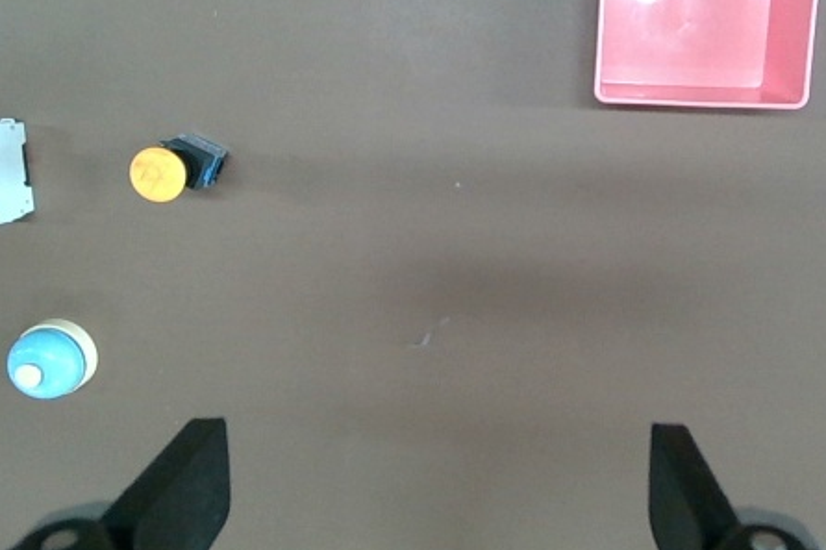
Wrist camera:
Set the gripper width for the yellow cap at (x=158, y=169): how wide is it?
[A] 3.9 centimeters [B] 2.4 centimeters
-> A
